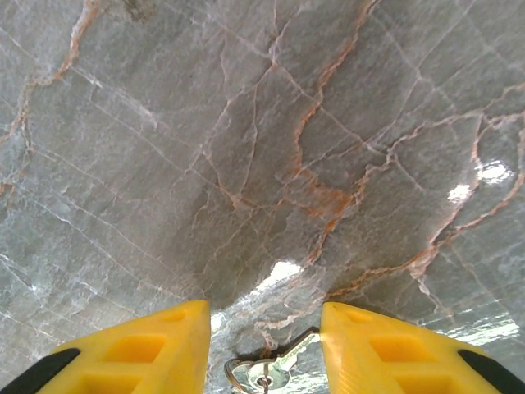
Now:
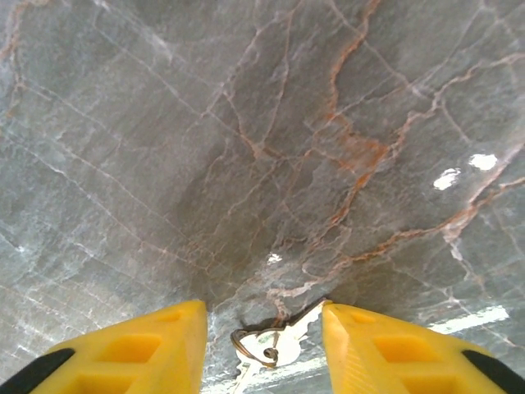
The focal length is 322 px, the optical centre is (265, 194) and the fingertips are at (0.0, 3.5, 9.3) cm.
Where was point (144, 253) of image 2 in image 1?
[142, 290]
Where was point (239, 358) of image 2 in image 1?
[233, 387]
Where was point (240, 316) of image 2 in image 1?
[232, 347]
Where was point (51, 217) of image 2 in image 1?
[59, 259]
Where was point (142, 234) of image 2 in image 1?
[139, 274]
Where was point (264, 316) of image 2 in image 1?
[253, 346]
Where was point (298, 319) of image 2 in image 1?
[289, 349]
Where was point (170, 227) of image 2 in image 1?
[163, 268]
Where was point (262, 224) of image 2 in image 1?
[244, 264]
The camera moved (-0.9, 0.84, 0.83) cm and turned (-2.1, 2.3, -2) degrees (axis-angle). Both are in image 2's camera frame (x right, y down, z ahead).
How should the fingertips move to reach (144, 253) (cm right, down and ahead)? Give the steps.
Match in image 1: (142, 290)
Lens distortion: small
Without the rotation = (142, 290) rotated by (2.1, -2.3, 2) degrees = (125, 274)
Parallax in y = 274 - 253 = 21 px
Pixels from centre = 274 - 194 = 80 px
Depth = (focal length * move down - pixels from centre * move ahead) / parallax = (322 * 0.84 - 80 * 0.83) / 21 = (270.48 - 66.4) / 21 = 204.08 / 21 = 9.7 cm
Right of the camera = (x - centre x) * depth / focal length = (144 - 265) * 9.7 / 322 = -3.6 cm
Down from the camera = (y - centre y) * depth / focal length = (253 - 194) * 9.7 / 322 = 1.8 cm
From the fingertips = (right, down, depth) - fingertips = (-3.6, 1.8, 9.7) - (0.0, 3.5, 9.3) = (-3.6, -1.7, 0.4) cm
Would the fingertips close on that exact spot? maybe
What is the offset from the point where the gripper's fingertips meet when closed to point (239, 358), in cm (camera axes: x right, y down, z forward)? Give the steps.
Match in image 1: (233, 387)
Lens distortion: small
Without the rotation = (233, 387) rotated by (2.1, -2.3, 2) degrees = (214, 371)
Parallax in x = 214 - 239 = -25 px
Pixels from centre = 214 - 265 = -51 px
Depth = (focal length * move right - pixels from centre * move ahead) / parallax = (322 * (-0.9) - (-51) * 0.83) / (-25) = (-289.8 - (-42.33)) / (-25) = -247.47 / (-25) = 9.9 cm
Right of the camera = (x - centre x) * depth / focal length = (239 - 265) * 9.9 / 322 = -0.8 cm
Down from the camera = (y - centre y) * depth / focal length = (358 - 194) * 9.9 / 322 = 5.0 cm
From the fingertips = (right, down, depth) - fingertips = (-0.8, 5.0, 9.9) - (0.0, 3.5, 9.3) = (-0.8, 1.5, 0.6) cm
Would the fingertips close on that exact spot? maybe
